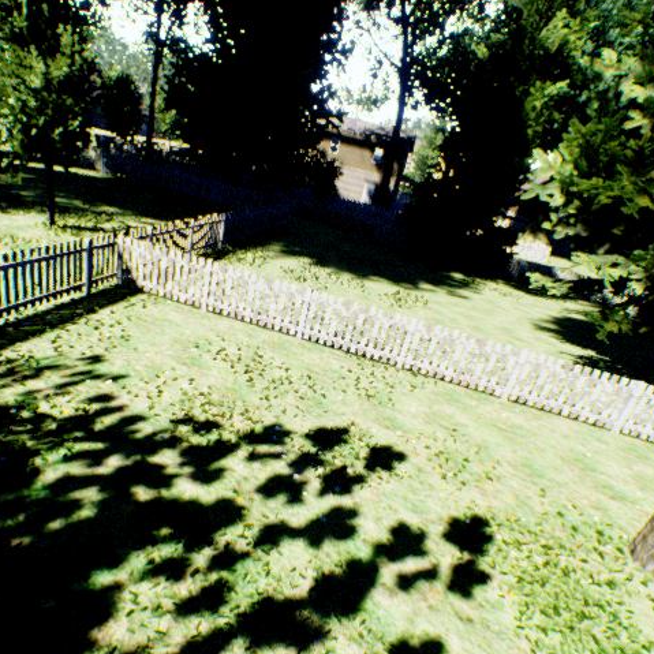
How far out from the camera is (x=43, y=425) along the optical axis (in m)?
5.88

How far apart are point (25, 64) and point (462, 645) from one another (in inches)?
610

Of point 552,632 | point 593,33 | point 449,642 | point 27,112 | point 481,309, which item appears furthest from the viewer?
point 593,33

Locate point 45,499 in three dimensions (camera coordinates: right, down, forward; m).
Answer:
(-3.19, 1.96, 4.80)

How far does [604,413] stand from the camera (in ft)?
32.0

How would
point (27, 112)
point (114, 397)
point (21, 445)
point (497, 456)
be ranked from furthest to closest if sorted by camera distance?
point (27, 112) → point (497, 456) → point (114, 397) → point (21, 445)

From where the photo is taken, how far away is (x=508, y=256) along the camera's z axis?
80.5 ft

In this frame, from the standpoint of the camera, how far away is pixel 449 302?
58.0 feet

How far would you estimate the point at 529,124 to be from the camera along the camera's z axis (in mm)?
22983

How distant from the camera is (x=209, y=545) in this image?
15.4 feet

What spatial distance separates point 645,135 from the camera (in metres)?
10.6

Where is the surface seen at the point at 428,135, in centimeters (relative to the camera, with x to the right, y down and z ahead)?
(1580, -2975, 7039)

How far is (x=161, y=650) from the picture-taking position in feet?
12.0

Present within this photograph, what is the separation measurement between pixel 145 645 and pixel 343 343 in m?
7.45

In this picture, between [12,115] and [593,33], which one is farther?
[593,33]

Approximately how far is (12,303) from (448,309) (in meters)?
13.5

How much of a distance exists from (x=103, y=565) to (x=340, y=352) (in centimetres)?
701

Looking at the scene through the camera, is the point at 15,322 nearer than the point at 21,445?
No

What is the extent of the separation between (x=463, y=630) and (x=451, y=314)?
490 inches

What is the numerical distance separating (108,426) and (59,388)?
1204mm

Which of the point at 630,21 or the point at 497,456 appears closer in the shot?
the point at 497,456

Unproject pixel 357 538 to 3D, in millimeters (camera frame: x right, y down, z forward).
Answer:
(374, 2646, 5321)

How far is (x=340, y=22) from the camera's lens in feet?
91.5
